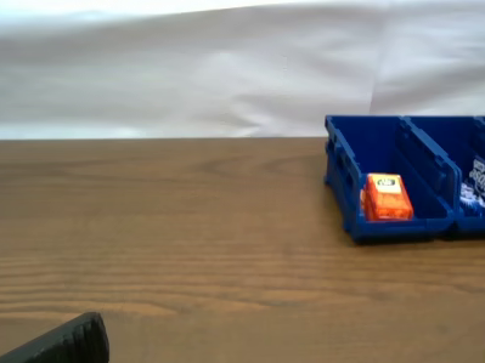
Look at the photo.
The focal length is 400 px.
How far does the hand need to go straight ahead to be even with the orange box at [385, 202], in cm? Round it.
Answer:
Around 28 cm.
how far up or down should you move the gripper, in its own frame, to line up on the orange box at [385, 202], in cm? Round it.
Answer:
Down: 11 cm.
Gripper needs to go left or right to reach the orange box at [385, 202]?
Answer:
Right.
